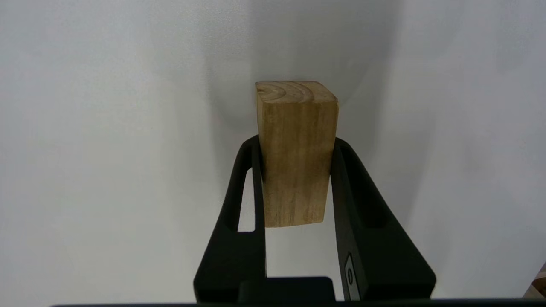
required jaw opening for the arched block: 3 centimetres
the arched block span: 6 centimetres
